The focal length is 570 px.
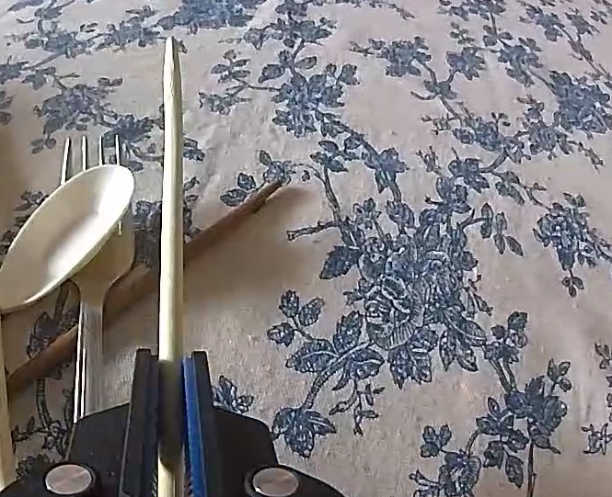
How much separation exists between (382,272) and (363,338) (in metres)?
0.029

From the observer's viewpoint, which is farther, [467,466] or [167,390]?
[467,466]

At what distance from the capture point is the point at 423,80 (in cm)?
29.4

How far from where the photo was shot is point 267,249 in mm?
203

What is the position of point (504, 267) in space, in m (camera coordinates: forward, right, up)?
(0.216, 0.080, -0.008)

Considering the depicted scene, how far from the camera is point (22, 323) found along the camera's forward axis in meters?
0.166

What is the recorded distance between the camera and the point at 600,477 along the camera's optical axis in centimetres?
16.5

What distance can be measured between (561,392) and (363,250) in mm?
91

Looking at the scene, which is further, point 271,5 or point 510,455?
point 271,5

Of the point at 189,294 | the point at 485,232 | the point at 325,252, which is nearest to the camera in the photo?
the point at 189,294

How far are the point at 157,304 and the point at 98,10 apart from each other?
214mm

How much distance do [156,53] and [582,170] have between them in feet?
0.753

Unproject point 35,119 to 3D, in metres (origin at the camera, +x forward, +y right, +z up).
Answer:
(0.230, -0.120, 0.059)

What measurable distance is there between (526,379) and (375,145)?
12.1 centimetres

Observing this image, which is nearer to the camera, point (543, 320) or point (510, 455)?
point (510, 455)

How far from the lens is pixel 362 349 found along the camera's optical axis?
0.183m

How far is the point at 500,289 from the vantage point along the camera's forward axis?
20.9cm

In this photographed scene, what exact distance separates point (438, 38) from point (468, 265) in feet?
0.590

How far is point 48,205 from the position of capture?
0.182 m

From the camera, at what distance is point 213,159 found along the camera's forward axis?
0.749 feet

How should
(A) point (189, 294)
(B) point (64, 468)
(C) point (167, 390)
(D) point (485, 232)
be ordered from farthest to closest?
(D) point (485, 232) > (A) point (189, 294) > (C) point (167, 390) > (B) point (64, 468)

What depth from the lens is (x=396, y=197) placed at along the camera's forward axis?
231 millimetres

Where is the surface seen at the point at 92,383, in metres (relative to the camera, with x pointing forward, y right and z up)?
(0.158, -0.063, -0.041)
